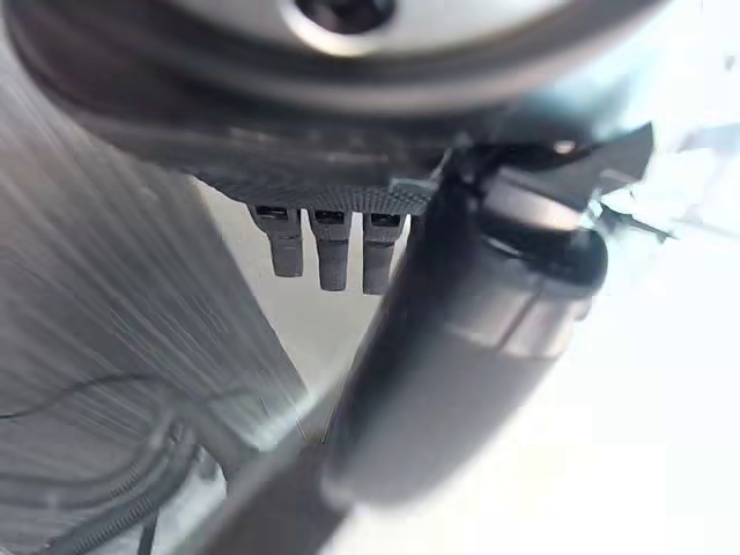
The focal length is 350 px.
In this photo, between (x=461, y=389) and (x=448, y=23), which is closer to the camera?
(x=448, y=23)

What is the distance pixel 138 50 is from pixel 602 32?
2.23 inches

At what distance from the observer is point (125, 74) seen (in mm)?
49

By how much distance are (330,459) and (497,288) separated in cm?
6.8

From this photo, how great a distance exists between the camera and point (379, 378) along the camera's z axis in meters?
0.070

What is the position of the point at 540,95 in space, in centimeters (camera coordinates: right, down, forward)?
(1.9, -2.4, 4.3)

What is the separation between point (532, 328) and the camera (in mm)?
53

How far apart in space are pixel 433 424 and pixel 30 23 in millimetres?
85

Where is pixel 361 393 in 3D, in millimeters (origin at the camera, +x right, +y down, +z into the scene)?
(-5, 23, 76)

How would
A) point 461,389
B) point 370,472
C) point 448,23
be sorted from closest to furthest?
point 448,23, point 461,389, point 370,472

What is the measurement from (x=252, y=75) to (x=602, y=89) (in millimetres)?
45

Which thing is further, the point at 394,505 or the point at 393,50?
the point at 394,505

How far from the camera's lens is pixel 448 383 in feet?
0.204

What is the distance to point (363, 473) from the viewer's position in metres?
0.084

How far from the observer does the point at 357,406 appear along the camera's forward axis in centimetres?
7.9

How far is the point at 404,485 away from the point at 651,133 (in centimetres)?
8.3

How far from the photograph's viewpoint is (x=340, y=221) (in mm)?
119

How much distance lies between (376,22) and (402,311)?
0.136 feet

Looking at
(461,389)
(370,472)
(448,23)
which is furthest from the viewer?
(370,472)

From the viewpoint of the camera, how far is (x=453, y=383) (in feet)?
0.203

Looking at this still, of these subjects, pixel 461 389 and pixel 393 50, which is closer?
pixel 393 50

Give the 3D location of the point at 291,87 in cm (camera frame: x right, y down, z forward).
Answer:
(-1.3, -2.7, 4.7)

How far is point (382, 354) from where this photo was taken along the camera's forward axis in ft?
0.224
